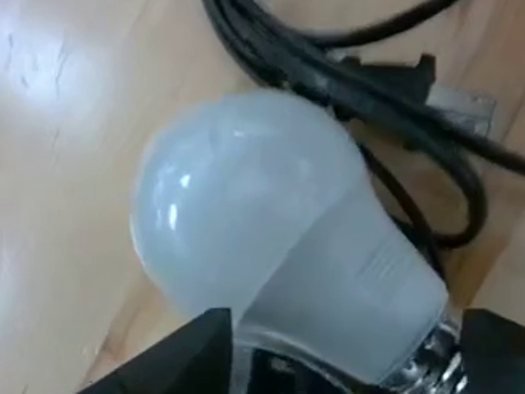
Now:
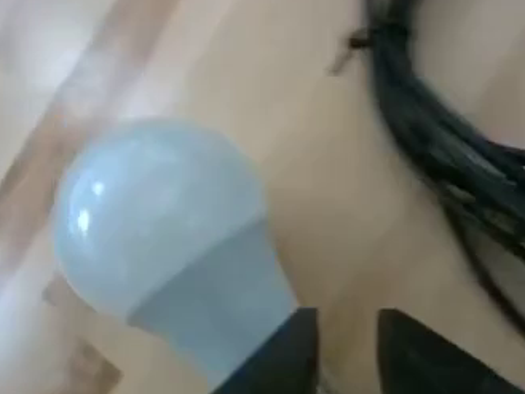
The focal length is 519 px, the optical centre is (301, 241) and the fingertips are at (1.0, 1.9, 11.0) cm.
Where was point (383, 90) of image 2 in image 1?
[211, 1]
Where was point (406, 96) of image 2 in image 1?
[232, 9]
